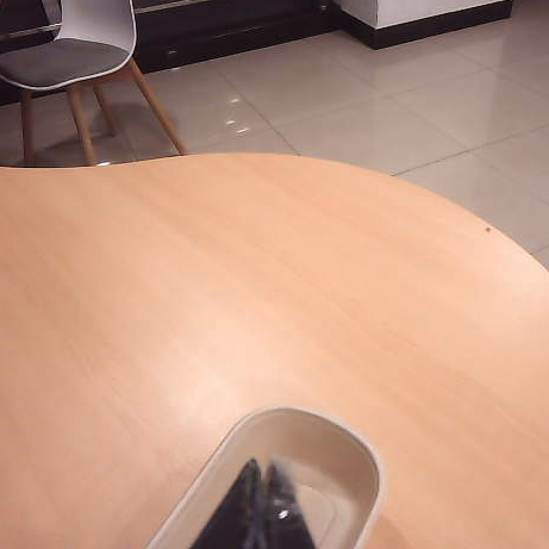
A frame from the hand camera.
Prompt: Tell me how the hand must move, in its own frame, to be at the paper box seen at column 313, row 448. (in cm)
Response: 0.8 cm right, 24.6 cm down, 20.8 cm forward.

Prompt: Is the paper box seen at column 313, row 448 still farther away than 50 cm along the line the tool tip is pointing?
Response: No.

